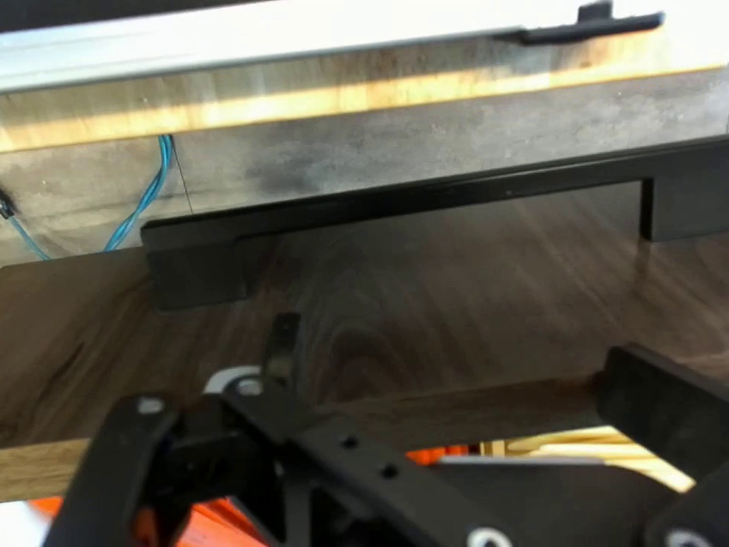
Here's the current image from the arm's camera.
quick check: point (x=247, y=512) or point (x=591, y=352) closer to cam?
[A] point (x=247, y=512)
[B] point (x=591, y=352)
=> A
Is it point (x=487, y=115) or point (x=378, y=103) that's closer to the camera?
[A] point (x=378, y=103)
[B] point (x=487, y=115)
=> A
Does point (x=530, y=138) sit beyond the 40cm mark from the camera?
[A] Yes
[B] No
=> A
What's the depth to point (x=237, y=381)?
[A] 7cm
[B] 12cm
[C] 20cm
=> B
